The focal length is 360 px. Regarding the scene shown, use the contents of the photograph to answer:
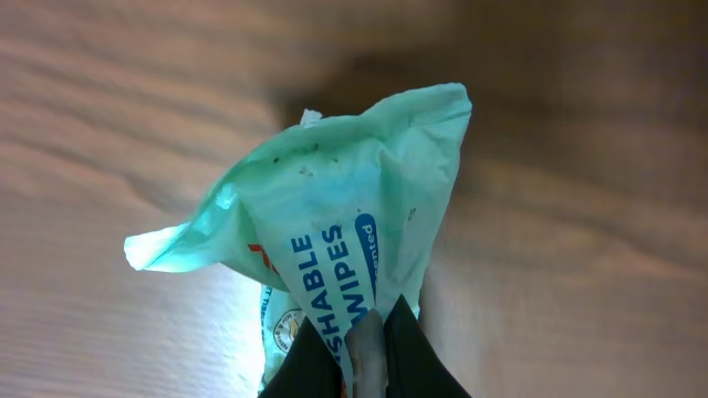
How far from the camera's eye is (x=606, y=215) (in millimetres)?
127

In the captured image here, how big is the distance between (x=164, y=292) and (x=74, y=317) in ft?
0.130

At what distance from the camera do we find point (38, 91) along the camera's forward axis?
5.02 inches

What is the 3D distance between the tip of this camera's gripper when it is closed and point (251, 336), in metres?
0.063

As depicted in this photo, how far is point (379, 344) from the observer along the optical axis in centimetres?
7.1

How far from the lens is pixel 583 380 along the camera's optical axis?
13.7 centimetres

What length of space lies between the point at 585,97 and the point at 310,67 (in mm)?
94

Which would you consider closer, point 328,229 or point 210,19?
point 328,229

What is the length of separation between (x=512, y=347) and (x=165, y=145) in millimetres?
150

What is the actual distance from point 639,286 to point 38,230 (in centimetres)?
22.7

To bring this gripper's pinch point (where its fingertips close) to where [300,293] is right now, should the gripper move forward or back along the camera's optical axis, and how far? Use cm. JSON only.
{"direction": "back", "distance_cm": 2.4}

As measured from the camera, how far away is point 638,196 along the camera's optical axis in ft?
0.411

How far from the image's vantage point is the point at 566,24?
117 millimetres

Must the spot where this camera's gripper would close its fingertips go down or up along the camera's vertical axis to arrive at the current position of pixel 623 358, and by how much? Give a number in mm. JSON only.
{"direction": "down", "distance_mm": 27}

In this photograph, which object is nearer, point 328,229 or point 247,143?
point 328,229

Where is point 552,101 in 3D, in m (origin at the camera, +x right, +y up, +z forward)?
(0.069, 0.033, 0.121)

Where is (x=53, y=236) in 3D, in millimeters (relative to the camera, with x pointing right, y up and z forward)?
(-114, -15, 136)

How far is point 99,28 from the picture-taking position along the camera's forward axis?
0.404 ft

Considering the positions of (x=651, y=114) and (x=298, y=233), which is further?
(x=651, y=114)

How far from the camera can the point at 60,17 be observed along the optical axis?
123 millimetres

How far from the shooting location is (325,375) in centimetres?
6.2

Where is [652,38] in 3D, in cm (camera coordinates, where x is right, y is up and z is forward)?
(9.9, 5.2, 11.7)

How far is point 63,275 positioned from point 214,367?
0.069 meters

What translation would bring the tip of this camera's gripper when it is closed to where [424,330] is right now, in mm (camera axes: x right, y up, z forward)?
(28, -16, 42)

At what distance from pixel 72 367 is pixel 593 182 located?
21.4 centimetres
